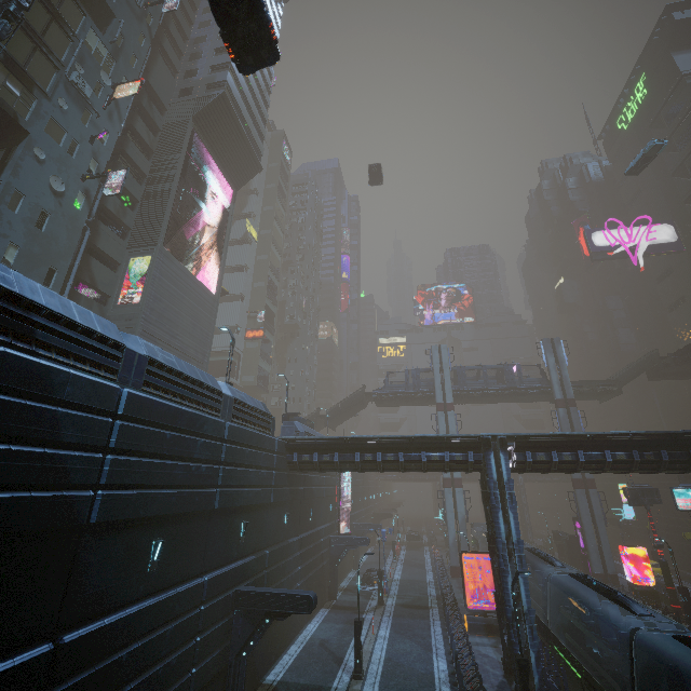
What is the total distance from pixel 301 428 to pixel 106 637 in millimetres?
19317

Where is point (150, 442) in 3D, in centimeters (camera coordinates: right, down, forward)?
(-623, 309, 1104)

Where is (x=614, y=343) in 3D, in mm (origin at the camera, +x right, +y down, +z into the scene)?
(56771, -341, 72812)

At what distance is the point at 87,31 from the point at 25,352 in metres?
29.8

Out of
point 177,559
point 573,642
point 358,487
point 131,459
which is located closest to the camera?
point 131,459

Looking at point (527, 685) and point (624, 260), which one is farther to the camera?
point (624, 260)

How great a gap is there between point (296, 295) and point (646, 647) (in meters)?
73.1

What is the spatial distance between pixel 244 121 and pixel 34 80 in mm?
21851

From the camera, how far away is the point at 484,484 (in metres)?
21.6

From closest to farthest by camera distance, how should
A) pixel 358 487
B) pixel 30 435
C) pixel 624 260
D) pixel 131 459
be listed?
pixel 30 435, pixel 131 459, pixel 358 487, pixel 624 260

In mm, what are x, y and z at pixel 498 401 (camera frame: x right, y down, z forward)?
(21004, 7645, 47500)

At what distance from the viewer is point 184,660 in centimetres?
1191

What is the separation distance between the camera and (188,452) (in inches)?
505

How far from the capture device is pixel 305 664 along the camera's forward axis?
1927 centimetres

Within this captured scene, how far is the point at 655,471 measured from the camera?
742 inches

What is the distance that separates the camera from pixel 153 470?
11.1m

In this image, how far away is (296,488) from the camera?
78.4ft

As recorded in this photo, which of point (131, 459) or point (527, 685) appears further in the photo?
point (527, 685)

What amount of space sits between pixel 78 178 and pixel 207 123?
55.1 feet

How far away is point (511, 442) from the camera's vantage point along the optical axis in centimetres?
2342

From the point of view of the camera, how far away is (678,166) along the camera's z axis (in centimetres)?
5819

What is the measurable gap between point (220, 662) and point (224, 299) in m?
53.5

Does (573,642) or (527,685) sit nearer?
(527,685)
